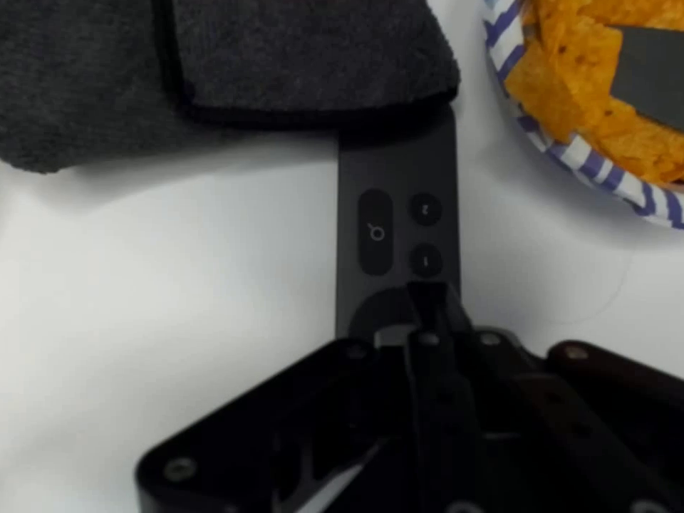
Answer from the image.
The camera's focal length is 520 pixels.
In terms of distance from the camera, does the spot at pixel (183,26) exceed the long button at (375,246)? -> No.
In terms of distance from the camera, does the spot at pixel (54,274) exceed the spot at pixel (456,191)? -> No.
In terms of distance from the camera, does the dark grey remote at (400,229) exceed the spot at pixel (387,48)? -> Yes.
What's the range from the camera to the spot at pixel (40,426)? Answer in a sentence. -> The range from the camera to the spot at pixel (40,426) is 16.2 centimetres.
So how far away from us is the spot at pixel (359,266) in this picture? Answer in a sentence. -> The depth of the spot at pixel (359,266) is 18.8 centimetres.
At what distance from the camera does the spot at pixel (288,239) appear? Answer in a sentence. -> The camera is separated from the spot at pixel (288,239) by 18.8 centimetres.
